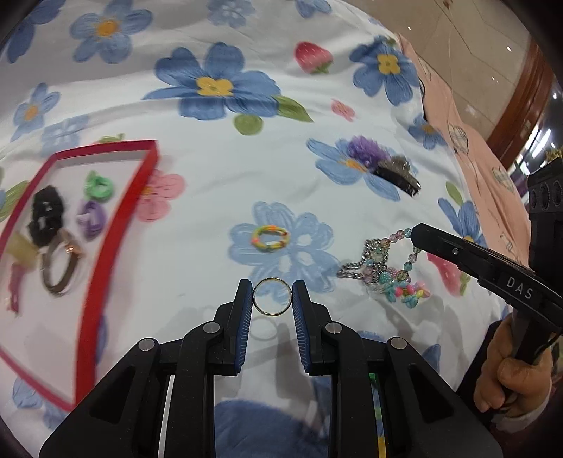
I want the one farther from the camera, the purple-tufted hair clip at column 387, row 165 or the point at column 124, row 282. Answer in a sentence.
Answer: The purple-tufted hair clip at column 387, row 165 is the more distant one.
What depth would a depth sensor at the camera report for the point at column 242, row 403? No need to be exact. Tell me briefly.
Answer: Depth: 11 centimetres.
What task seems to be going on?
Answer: Picking up small accessories
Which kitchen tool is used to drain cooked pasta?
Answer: A colander
What depth does the camera see the floral sheet at column 218, row 183 at? No need to be exact. Tell me briefly.
Answer: About 24 centimetres from the camera.
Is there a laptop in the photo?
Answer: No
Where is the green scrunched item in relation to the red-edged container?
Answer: The green scrunched item is in the red-edged container.
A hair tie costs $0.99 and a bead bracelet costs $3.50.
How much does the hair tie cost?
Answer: $0.99
